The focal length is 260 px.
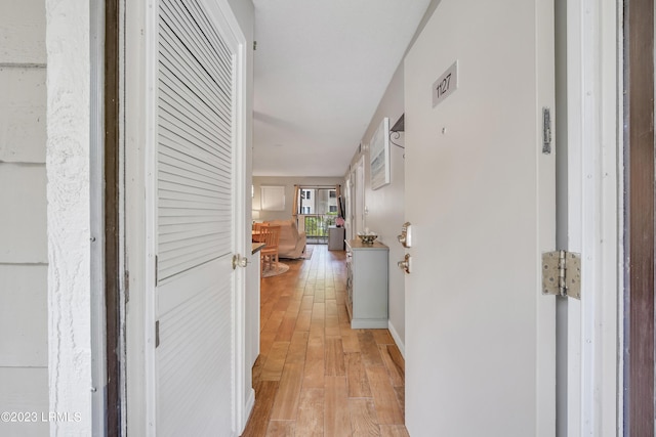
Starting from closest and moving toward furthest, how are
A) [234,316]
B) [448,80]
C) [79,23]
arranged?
[79,23]
[448,80]
[234,316]

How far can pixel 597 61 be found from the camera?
526 mm

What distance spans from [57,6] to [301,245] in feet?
19.8

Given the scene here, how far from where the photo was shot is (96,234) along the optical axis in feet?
1.54

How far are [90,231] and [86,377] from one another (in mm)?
258

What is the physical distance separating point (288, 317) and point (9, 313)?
253 centimetres

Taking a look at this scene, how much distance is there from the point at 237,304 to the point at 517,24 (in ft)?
4.70

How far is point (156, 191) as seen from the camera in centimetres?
65

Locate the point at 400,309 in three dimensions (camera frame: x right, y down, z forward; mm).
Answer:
(609, 768, 2207)

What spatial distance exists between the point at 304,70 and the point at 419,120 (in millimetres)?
1472

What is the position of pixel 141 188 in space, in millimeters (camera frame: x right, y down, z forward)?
(-415, -66, 585)

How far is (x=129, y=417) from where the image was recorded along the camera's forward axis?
54 centimetres

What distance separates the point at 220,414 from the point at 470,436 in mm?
955

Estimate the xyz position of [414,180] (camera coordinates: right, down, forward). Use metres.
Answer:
(0.40, -0.18, 1.22)

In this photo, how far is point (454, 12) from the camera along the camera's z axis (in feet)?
2.95

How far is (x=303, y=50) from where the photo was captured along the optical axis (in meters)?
1.95

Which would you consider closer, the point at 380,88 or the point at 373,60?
the point at 373,60

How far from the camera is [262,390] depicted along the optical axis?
167cm

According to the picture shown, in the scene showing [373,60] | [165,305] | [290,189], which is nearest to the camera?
[165,305]

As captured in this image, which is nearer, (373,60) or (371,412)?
(371,412)

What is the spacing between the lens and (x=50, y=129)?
459 millimetres

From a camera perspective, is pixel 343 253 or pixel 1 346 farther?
pixel 343 253

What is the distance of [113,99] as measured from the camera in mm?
489
